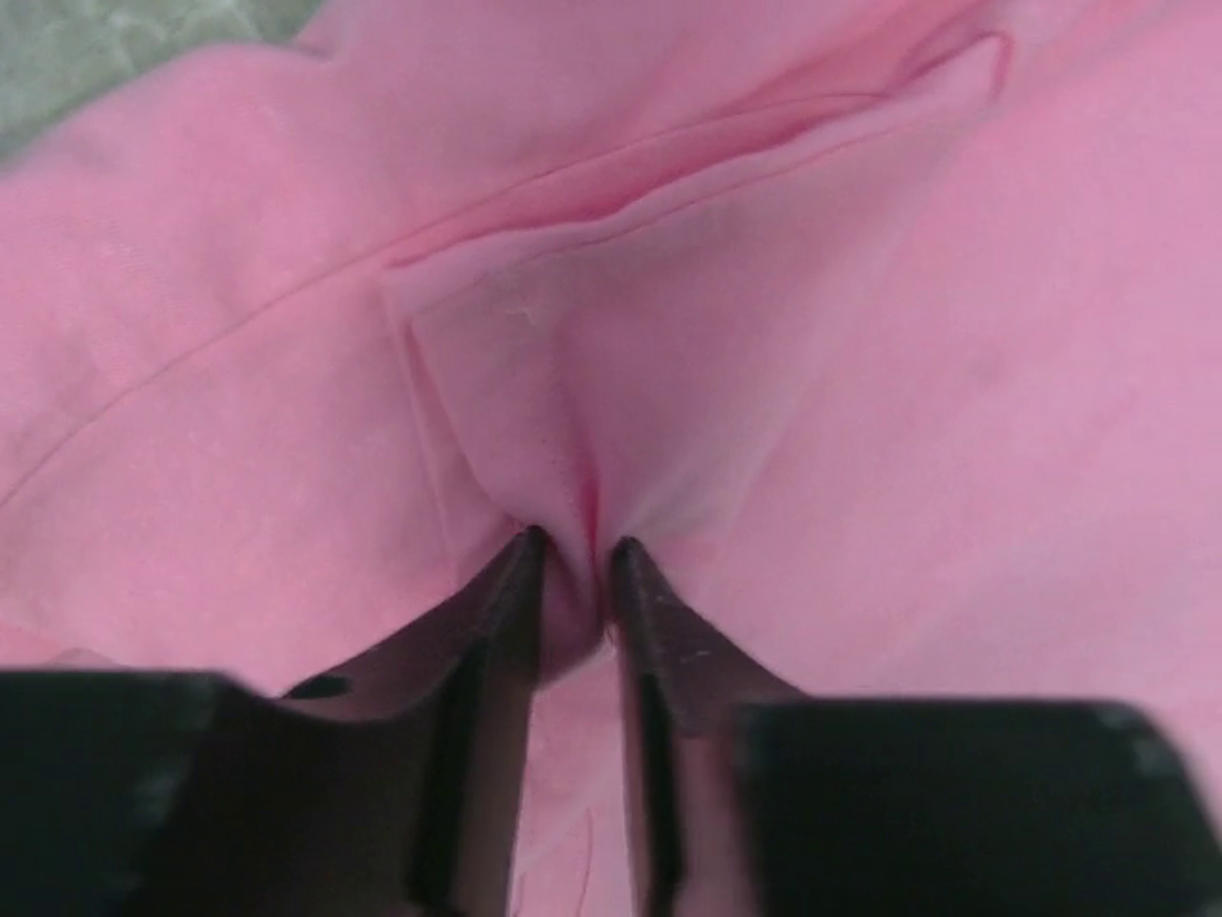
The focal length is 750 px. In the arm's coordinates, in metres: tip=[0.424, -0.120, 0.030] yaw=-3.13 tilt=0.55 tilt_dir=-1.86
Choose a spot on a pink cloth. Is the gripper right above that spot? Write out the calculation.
Pink cloth: pixel (816, 297)
Going straight down, the gripper lands at: (575, 542)
Gap right in the picture ~ 0.048 m
Gap up in the picture ~ 0.048 m
Picture right, in the arm's axes = (cos(yaw), sin(yaw)) = (cos(-3.13), sin(-3.13)) = (-1.000, -0.012)
Picture up, in the arm's axes = (-sin(yaw), cos(yaw)) = (0.012, -1.000)
Move = gap right * picture right + gap up * picture up = 0.048 * (-1.000, -0.012) + 0.048 * (0.012, -1.000) = (-0.047, -0.049) m
New position = tip + move = (0.424, -0.120) + (-0.047, -0.049) = (0.377, -0.169) m
Distance to move = sqrt((-0.047)**2 + (-0.049)**2) = 0.068 m
Lined up (within 0.02 m)? 0.068 >= 0.02, so no
